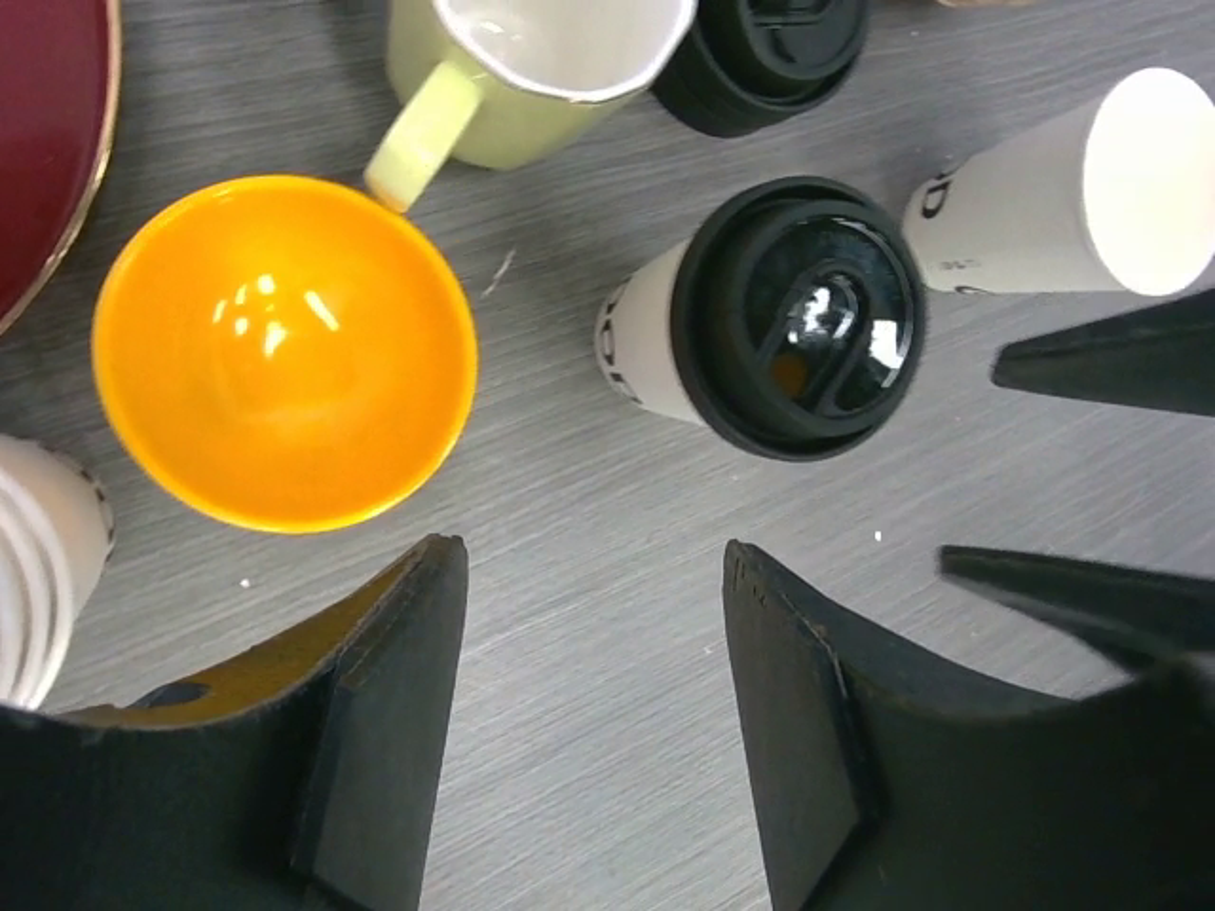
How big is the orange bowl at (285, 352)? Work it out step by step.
Real size ≈ 11.1 cm
Edges: (284, 175), (284, 532)
Size in pixels = 532 − 175 = 357 px
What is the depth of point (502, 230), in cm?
31.1
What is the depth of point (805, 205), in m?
0.216
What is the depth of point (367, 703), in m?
0.086
